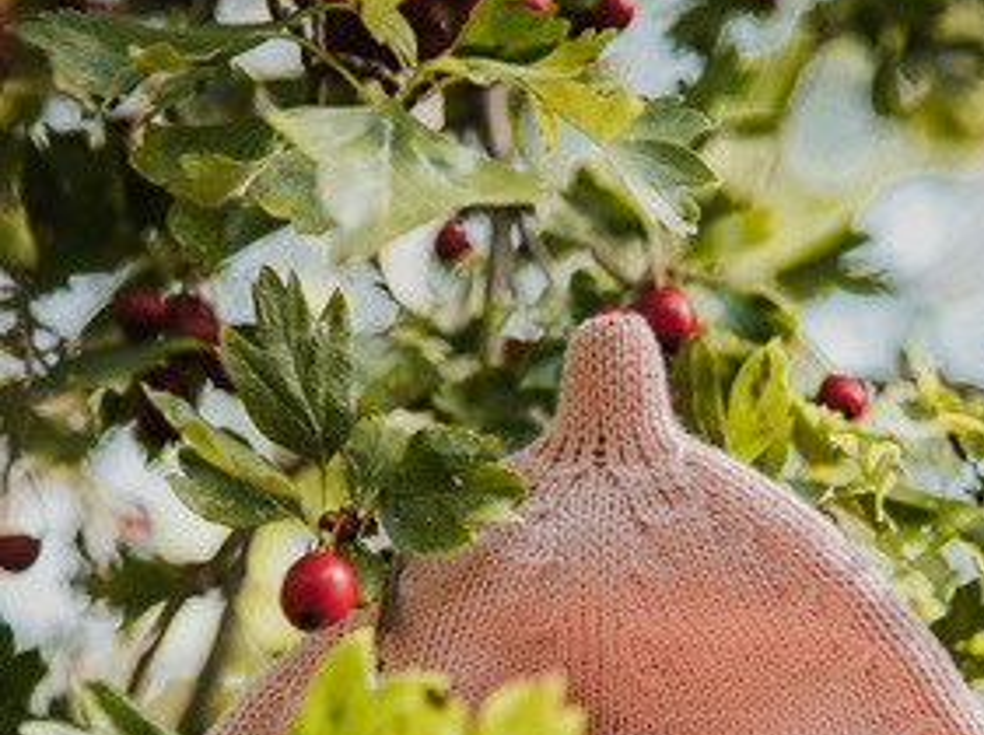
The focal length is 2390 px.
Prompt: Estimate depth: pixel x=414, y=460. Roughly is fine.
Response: 44 centimetres

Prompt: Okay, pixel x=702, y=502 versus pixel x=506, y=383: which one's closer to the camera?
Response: pixel x=702, y=502

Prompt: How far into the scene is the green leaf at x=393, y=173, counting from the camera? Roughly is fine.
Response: 41 centimetres

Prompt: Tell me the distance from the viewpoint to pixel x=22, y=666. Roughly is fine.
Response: 53 centimetres

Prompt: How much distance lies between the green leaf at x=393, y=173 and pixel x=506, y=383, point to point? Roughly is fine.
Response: 17 centimetres

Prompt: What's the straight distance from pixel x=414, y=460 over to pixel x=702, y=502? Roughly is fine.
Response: 5 centimetres

